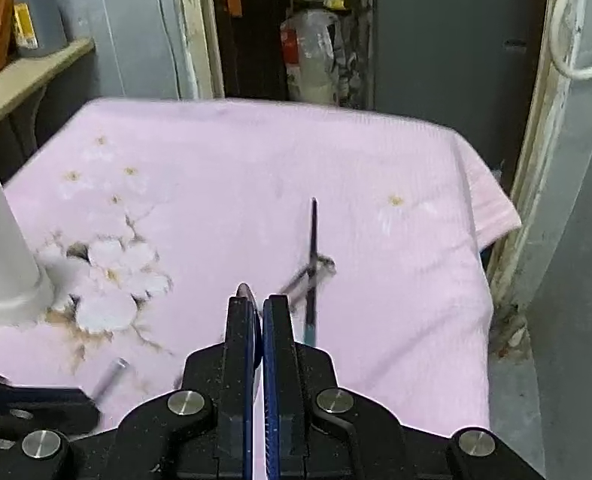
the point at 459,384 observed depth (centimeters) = 27.2
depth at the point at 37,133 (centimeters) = 97.2
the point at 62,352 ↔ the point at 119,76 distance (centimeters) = 74.0
